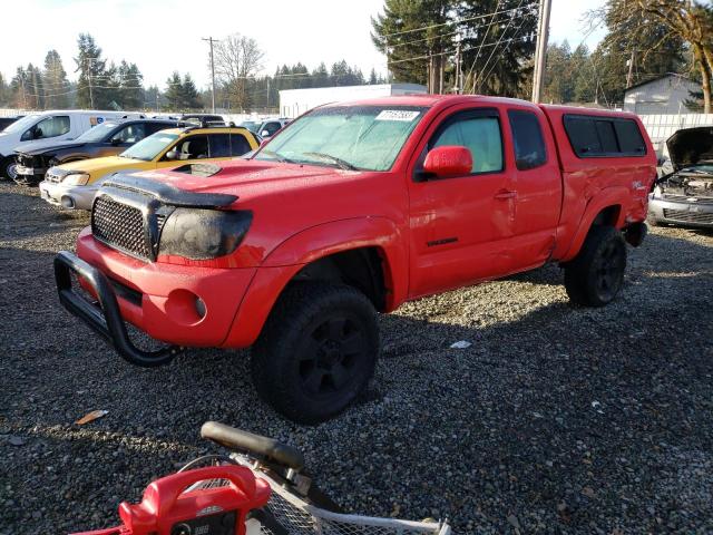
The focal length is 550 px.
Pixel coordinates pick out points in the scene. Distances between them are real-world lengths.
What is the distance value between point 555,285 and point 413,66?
42.9 metres

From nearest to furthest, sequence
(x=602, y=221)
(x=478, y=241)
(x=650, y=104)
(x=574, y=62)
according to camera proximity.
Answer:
1. (x=478, y=241)
2. (x=602, y=221)
3. (x=574, y=62)
4. (x=650, y=104)

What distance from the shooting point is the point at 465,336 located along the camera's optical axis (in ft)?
15.4

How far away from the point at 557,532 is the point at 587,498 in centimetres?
31

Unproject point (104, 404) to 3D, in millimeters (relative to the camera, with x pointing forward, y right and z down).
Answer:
(3387, -1558, 843)

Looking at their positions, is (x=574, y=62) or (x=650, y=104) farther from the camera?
(x=650, y=104)

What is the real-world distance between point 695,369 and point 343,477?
9.71 feet

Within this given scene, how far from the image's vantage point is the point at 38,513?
2.44 metres

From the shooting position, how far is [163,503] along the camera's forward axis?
5.13 ft

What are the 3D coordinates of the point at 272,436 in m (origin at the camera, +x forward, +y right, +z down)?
(3.11, -0.48, 0.96)

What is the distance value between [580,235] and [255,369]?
11.0 ft

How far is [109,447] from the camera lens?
2938mm

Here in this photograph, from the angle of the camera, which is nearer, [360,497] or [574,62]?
[360,497]

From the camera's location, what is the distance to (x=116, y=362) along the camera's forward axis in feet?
13.0

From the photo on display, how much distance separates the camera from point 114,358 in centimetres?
402

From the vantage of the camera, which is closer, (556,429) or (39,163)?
(556,429)

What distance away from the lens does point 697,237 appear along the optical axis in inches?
375

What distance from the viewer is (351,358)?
330cm

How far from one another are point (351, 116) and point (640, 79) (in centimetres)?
6227

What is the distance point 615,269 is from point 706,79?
2503 centimetres

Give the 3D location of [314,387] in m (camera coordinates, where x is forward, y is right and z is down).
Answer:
(3.15, -0.24, 0.69)

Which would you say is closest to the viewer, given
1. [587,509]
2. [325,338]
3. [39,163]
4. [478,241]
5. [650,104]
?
[587,509]

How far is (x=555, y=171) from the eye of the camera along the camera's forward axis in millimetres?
4527
